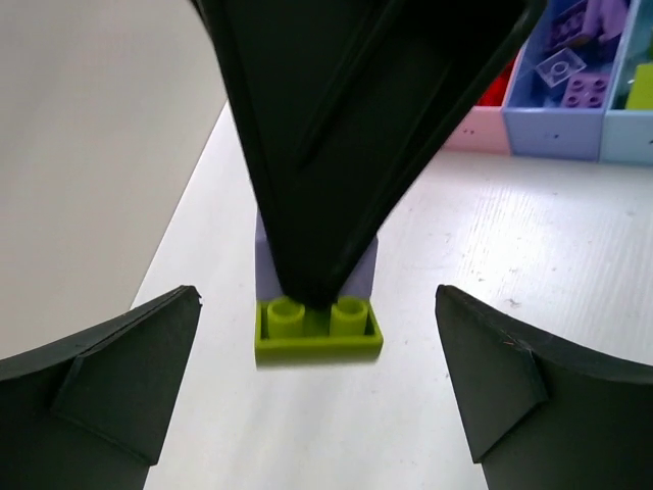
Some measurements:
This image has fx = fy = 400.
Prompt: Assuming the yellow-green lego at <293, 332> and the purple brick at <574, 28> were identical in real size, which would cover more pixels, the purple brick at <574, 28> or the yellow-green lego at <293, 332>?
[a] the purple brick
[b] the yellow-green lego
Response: [b]

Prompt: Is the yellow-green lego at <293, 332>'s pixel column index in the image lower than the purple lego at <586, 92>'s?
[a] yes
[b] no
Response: [a]

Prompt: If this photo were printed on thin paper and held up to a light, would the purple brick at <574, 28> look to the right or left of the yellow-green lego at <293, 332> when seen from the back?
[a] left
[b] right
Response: [a]

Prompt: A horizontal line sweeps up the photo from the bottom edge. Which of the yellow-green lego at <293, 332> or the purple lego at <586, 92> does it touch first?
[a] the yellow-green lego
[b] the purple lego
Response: [a]

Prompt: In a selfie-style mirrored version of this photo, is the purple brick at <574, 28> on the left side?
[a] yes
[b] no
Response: [a]

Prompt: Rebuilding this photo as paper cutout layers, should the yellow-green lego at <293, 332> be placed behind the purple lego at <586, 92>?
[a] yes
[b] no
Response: [b]

